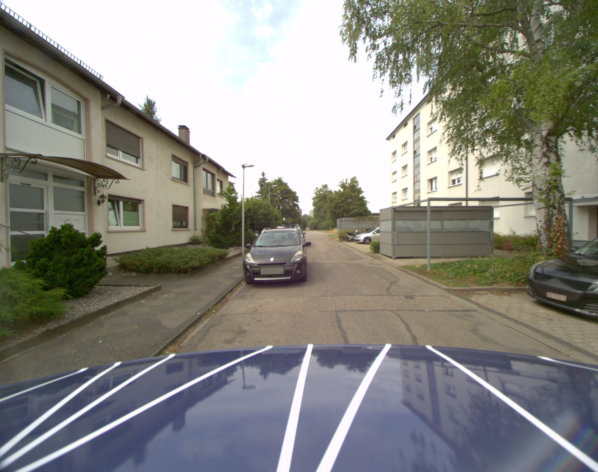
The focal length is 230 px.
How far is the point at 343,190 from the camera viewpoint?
29.1m

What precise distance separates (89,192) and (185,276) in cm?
413

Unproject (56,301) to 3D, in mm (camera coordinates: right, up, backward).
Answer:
(-3845, -1035, -3933)

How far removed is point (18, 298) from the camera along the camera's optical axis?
3036 mm

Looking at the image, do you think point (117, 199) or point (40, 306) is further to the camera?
point (117, 199)

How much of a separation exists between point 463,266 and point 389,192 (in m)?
27.4

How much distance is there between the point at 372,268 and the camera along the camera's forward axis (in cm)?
887

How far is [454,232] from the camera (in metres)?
9.59

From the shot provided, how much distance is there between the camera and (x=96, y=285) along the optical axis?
174 inches

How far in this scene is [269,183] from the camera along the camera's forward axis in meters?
46.9

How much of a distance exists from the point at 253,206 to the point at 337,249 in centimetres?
1235

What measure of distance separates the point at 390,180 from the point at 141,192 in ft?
98.5

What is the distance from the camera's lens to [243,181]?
11.7 meters

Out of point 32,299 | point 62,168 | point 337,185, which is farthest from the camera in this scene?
point 337,185

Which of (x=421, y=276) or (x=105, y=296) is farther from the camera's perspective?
(x=421, y=276)

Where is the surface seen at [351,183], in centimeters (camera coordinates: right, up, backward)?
(721, 699, -3012)

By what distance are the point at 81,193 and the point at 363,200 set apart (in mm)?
27019

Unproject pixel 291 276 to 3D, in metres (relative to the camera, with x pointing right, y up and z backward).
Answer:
(-0.14, -0.97, -5.56)

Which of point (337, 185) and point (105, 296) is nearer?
point (105, 296)

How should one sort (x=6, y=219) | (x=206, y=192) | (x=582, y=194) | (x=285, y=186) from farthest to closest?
(x=285, y=186)
(x=206, y=192)
(x=582, y=194)
(x=6, y=219)

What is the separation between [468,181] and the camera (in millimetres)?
16110

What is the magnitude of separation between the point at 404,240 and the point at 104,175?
10797mm

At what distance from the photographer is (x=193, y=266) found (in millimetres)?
6857
